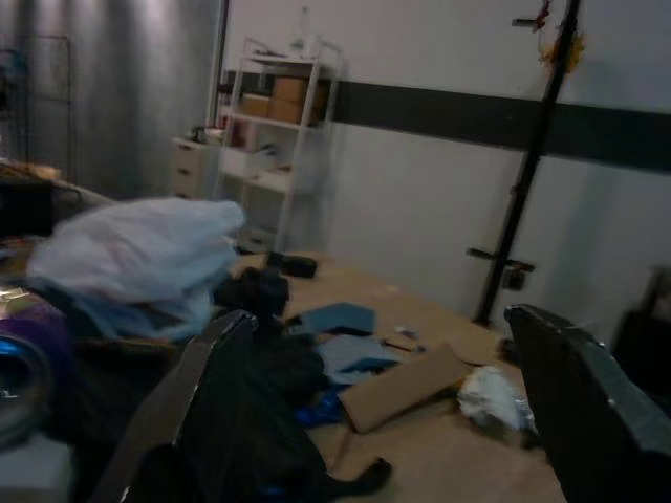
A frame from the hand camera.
Prompt: How much distance separates the camera from point (x=124, y=261)?
Options: 16 cm | 34 cm
Response: 34 cm

Prompt: How far is point (x=169, y=398) away from point (x=341, y=433)?
Options: 30 cm | 100 cm | 17 cm | 55 cm
Response: 30 cm

Prompt: Depth check: which is nearer the camera, point (x=103, y=323) or point (x=136, y=345)?
Options: point (x=136, y=345) | point (x=103, y=323)
Response: point (x=136, y=345)

Prompt: depth check: point (x=232, y=428) vs point (x=341, y=433), which is farther
Options: point (x=341, y=433) | point (x=232, y=428)
Response: point (x=341, y=433)

Prompt: nearer the camera? point (x=118, y=405) or point (x=169, y=398)
Options: point (x=169, y=398) | point (x=118, y=405)
Response: point (x=169, y=398)

